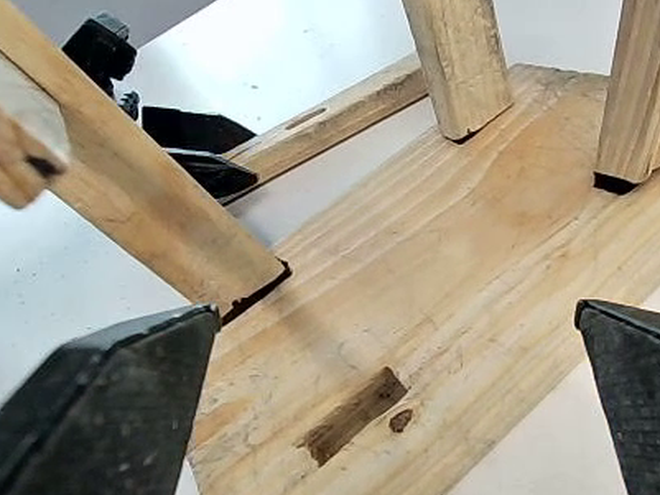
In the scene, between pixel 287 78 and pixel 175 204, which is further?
pixel 287 78

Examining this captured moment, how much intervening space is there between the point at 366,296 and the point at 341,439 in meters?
0.062

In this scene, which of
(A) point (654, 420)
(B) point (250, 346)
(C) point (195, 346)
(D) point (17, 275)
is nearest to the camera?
(A) point (654, 420)

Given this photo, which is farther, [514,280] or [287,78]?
[287,78]

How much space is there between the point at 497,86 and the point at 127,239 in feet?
0.586

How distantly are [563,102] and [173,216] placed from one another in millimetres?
181

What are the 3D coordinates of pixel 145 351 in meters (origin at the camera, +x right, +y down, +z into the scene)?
(-0.027, 0.015, 0.076)

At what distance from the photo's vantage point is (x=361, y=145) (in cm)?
34.3

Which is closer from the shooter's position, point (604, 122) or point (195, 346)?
point (195, 346)

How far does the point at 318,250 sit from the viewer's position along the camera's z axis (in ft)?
0.765

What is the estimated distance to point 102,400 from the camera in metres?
0.065

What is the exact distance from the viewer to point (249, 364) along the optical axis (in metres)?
0.193

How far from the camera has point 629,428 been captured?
75 mm

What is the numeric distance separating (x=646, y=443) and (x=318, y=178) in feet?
0.922

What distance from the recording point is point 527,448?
14.6 centimetres

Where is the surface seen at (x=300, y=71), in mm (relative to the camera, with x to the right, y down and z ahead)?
(-26, -165, 500)

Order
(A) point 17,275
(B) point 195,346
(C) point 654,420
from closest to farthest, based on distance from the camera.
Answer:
(C) point 654,420
(B) point 195,346
(A) point 17,275

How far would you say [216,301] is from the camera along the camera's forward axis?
0.722 ft

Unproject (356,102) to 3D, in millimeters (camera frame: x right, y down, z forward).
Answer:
(19, -96, 347)

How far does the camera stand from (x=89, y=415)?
0.063 metres

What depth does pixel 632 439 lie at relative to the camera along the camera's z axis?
2.91 inches

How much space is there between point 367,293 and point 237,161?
18.9cm

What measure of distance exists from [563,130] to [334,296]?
0.409 ft
